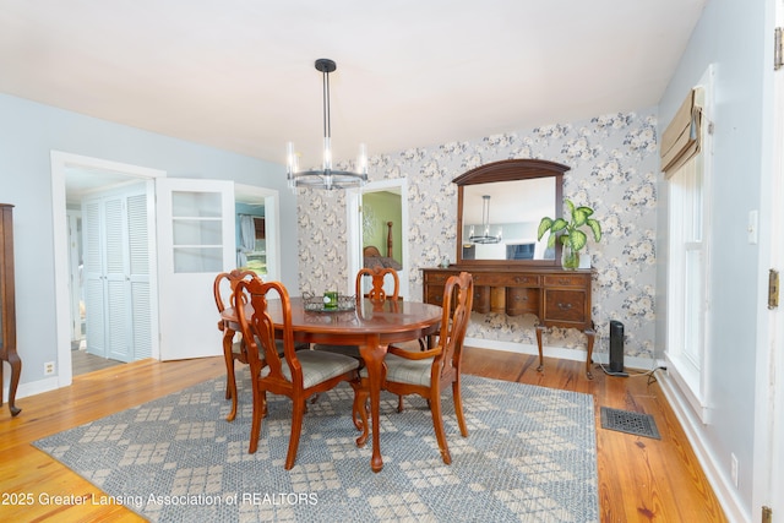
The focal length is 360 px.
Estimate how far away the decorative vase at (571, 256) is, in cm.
316.3
